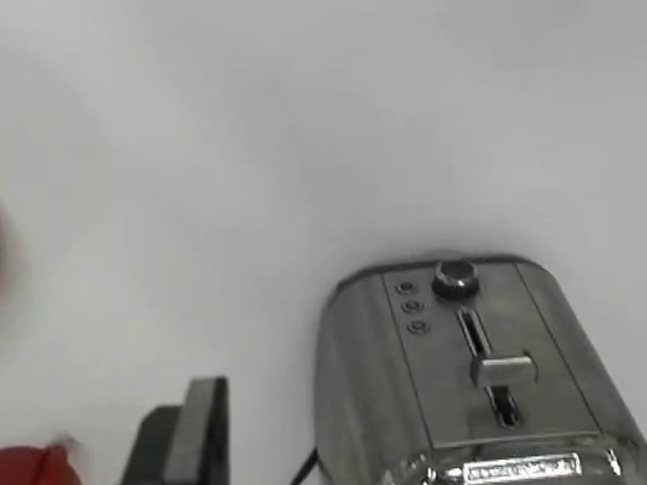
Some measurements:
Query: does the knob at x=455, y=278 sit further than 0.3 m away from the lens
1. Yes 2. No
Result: 1
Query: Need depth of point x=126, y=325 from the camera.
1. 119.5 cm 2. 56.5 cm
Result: 2
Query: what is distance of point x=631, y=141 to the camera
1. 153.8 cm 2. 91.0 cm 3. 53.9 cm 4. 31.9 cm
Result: 3
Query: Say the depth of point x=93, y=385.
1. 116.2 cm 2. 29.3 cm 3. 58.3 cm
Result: 3
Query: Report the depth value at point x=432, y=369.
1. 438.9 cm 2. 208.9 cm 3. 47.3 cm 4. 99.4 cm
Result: 3
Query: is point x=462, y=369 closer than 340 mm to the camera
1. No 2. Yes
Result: 1
